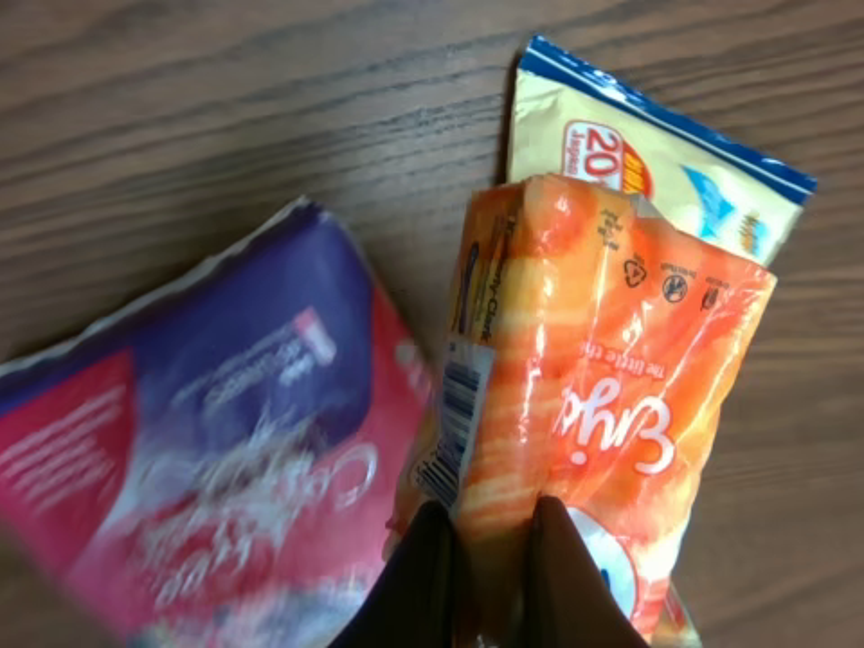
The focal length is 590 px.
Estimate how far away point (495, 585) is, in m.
0.079
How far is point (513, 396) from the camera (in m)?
0.078
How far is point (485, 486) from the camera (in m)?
0.078
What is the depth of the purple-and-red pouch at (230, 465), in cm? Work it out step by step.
Actual size ≈ 12.5 cm
Edge pixels: (44, 567), (419, 362)
Size in the image = √((419 - 44)² + (567 - 362)²) = 427 px
Depth = focal length · actual size / size in the image = 590 · 12.5 / 427 = 17.3 cm
